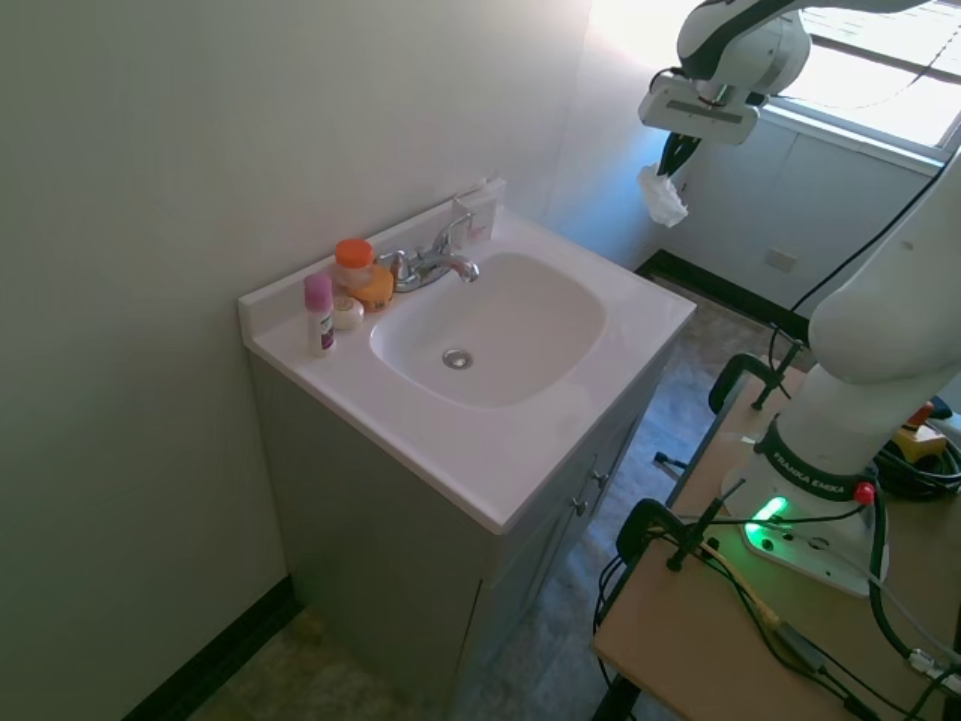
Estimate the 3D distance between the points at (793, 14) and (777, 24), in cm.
4.1
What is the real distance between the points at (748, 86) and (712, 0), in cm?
12.9
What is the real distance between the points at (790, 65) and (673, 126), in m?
0.21
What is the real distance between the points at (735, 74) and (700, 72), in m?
0.05
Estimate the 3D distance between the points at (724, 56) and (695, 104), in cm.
18.7
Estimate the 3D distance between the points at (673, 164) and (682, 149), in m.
0.03
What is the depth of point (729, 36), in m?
0.75
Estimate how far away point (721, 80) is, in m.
0.82
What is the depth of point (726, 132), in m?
1.01
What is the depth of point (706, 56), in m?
0.78
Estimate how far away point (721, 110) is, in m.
0.98
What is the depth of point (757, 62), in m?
0.79
